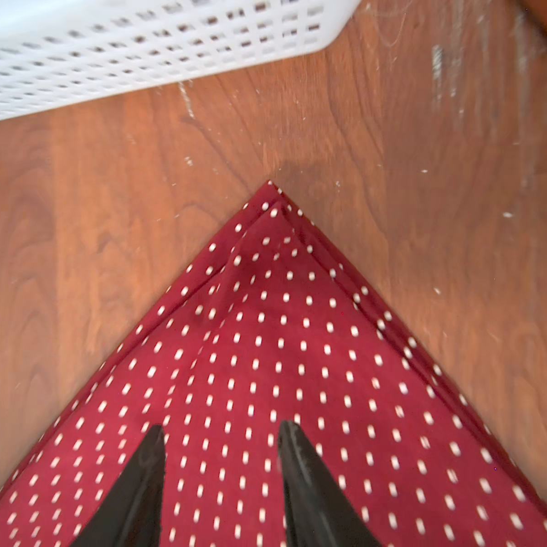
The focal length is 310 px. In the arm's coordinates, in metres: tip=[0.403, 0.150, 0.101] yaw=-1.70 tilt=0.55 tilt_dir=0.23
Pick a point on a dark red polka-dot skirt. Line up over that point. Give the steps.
Dark red polka-dot skirt: at (270, 338)
Going straight down, the gripper lands at: (263, 373)
Error right in the picture ≈ 0.004 m
Error up in the picture ≈ 0.019 m
Picture right, in the arm's axes = (cos(yaw), sin(yaw)) = (cos(-1.70), sin(-1.70)) = (-0.129, -0.992)
Picture up, in the arm's axes = (-sin(yaw), cos(yaw)) = (0.992, -0.129)
Move = error right × picture right + error up × picture up = 0.004 × (-0.129, -0.992) + 0.019 × (0.992, -0.129) = (0.018, -0.006) m
Target = tip + move = (0.403, 0.150) + (0.018, -0.006) = (0.421, 0.144) m
Distance to move = √(0.018² + (-0.006)²) = 0.019 m
Lined up to begin with (within 0.02 m)? 0.019 < 0.02, so yes
